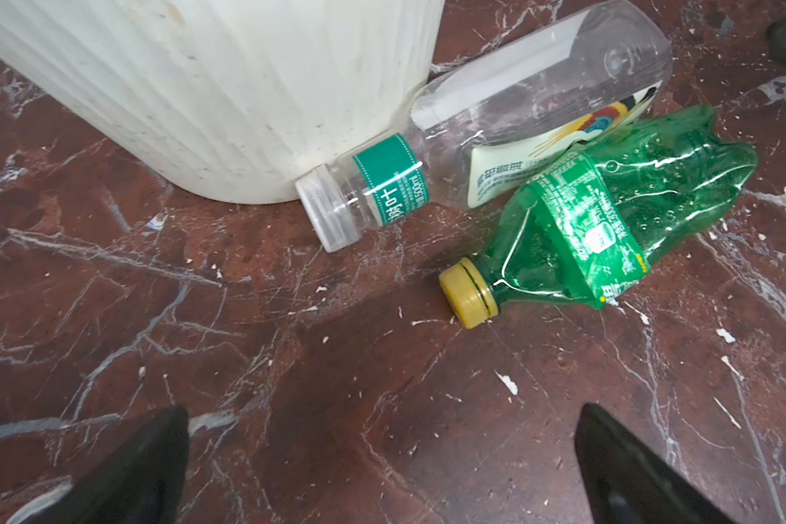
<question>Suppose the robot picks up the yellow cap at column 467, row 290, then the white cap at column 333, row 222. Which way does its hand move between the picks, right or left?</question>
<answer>left</answer>
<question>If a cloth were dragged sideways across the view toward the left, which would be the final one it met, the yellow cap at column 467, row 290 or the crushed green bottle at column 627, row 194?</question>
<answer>the yellow cap</answer>
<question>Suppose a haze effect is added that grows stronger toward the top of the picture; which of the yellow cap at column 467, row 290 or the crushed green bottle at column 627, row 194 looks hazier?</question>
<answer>the crushed green bottle</answer>
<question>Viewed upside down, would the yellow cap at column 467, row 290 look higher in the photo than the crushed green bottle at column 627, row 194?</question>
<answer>yes</answer>
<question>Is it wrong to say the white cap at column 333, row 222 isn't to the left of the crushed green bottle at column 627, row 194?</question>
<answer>yes</answer>
